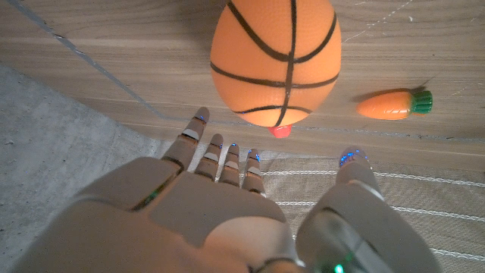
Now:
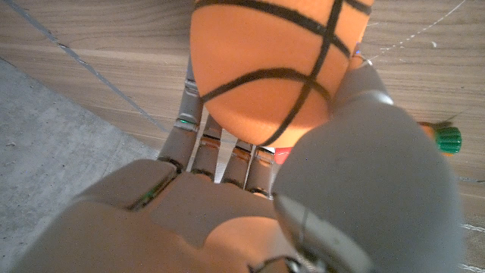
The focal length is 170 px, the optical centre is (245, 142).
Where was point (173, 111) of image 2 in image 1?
[173, 97]
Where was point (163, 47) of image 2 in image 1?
[166, 32]
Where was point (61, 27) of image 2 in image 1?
[58, 17]
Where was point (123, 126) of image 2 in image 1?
[118, 116]
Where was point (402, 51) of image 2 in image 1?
[384, 26]
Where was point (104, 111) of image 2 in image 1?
[98, 102]
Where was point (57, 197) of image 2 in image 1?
[63, 191]
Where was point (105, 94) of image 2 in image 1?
[101, 84]
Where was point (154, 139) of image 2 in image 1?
[151, 128]
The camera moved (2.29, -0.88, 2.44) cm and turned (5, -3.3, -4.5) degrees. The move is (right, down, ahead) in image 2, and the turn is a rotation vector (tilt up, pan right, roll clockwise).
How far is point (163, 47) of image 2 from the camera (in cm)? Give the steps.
Same point in image 1: (166, 32)
Lens distortion: small, but non-square pixels can throw off triangulation
Estimated depth: about 20.7 cm
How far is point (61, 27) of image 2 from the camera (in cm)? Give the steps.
Same point in image 1: (58, 17)
Lens distortion: small, but non-square pixels can throw off triangulation
Estimated depth: about 21.6 cm
